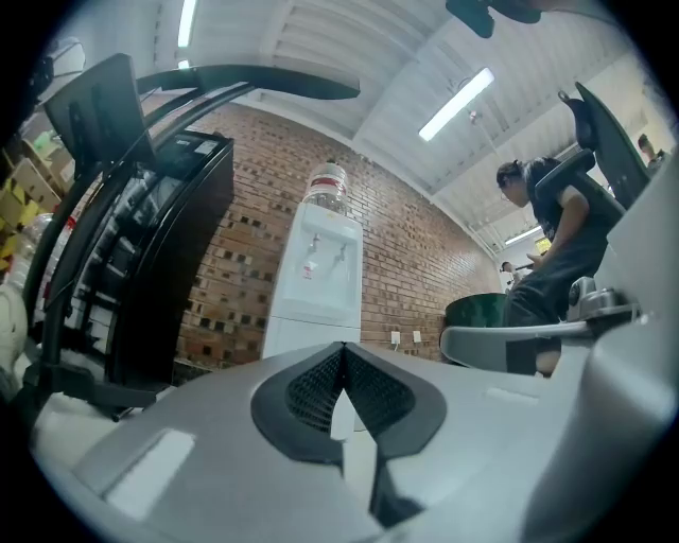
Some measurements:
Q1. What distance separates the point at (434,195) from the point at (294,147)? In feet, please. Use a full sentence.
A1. In the real scene, the point at (434,195) and the point at (294,147) are separated by 8.2 feet, point to point.

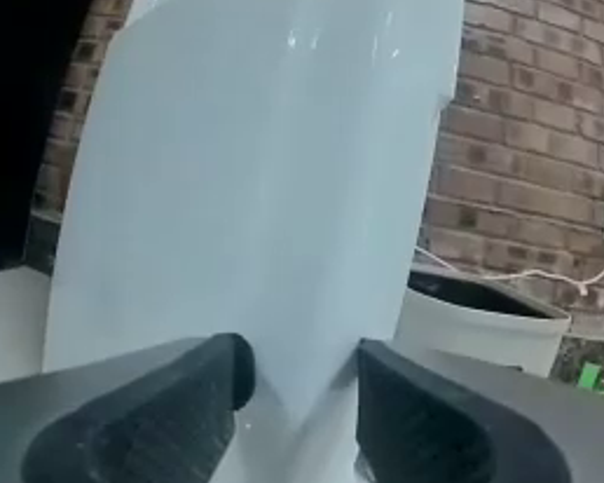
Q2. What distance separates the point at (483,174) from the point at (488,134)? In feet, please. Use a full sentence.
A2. In the real scene, the point at (483,174) and the point at (488,134) are separated by 0.3 feet, point to point.

